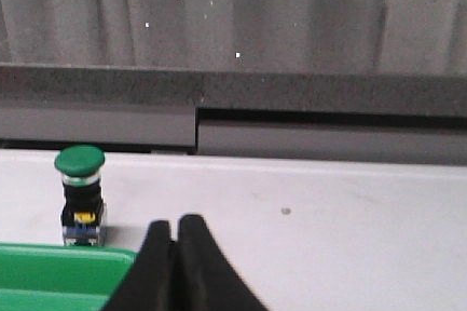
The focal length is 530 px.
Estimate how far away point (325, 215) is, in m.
0.46
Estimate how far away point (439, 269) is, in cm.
40.0
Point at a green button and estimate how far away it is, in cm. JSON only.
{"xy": [80, 160], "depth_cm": 39.6}
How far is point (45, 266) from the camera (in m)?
0.38
